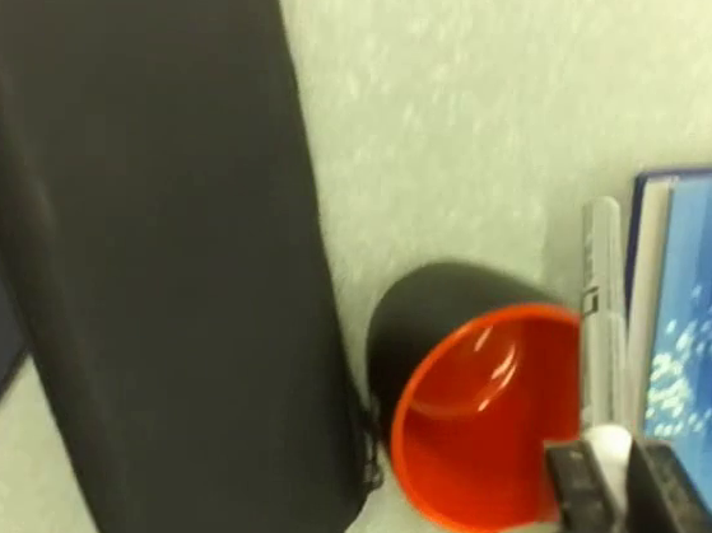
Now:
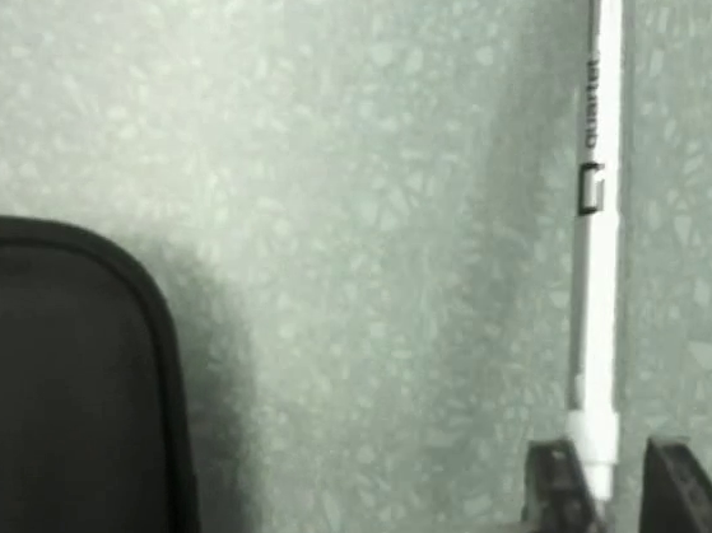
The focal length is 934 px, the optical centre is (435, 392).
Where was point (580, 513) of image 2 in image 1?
on the gripper
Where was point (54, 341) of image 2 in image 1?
out of view
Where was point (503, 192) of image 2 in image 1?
out of view
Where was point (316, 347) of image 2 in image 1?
out of view
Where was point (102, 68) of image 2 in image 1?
out of view
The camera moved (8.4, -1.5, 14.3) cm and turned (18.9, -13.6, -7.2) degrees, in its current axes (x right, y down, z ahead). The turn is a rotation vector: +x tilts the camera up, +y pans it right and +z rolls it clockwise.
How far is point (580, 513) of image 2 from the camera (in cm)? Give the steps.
Same point in image 1: it moves with the camera, so can't triangulate
Estimated depth ≈ 14.1 cm
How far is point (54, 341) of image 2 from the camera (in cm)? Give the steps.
Same point in image 1: out of view, so can't triangulate
Estimated depth ≈ 16.3 cm
